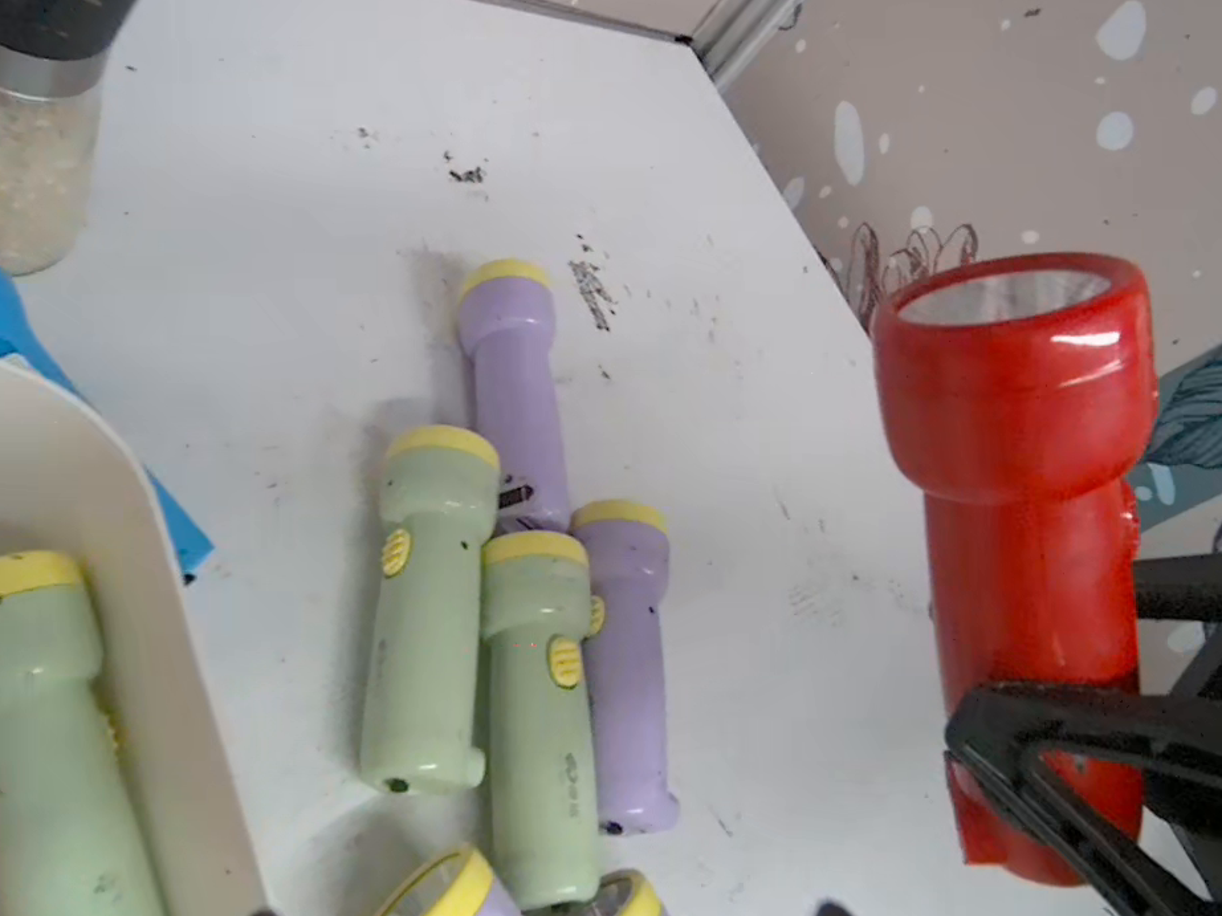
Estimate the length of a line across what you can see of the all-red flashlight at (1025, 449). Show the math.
True size ~ 7.5 cm
Opposite edges: (1003, 260), (1054, 681)
Size in the image = sqrt((1054 - 1003)**2 + (681 - 260)**2) = 424 px
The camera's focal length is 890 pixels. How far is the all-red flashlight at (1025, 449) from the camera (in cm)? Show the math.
Distance from the camera = focal length * true size / size in the image = 890 * 7.5 / 424 = 15.7 cm
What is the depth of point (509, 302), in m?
0.400
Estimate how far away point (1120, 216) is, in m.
0.627
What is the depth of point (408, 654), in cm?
29.9
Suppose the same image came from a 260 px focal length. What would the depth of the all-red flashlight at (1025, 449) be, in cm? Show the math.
Distance from the camera = focal length * true size / size in the image = 260 * 7.5 / 424 = 4.6 cm
